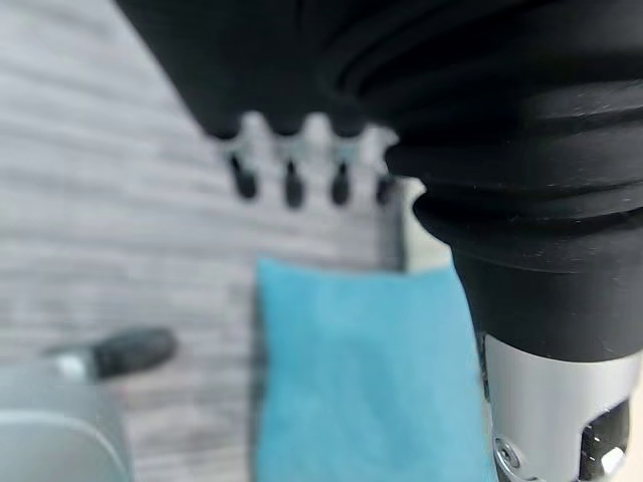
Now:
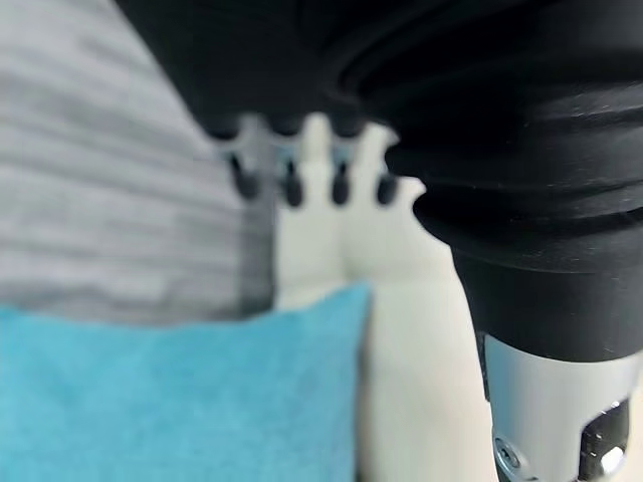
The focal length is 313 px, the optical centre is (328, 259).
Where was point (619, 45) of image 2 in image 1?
on the gripper
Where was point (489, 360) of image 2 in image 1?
on the gripper
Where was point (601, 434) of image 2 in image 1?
on the gripper
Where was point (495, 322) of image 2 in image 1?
on the gripper
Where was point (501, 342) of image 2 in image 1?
on the gripper
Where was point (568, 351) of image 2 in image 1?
on the gripper
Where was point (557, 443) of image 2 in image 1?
on the gripper
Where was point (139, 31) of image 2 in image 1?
on the gripper
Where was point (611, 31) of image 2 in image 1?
on the gripper
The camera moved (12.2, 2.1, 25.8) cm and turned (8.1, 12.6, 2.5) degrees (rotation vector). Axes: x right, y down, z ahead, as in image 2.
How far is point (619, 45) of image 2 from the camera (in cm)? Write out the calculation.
In image 1: it moves with the camera, so can't triangulate
Depth ≈ 4.6 cm
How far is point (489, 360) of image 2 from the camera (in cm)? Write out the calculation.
In image 1: it moves with the camera, so can't triangulate
Depth ≈ 10.0 cm
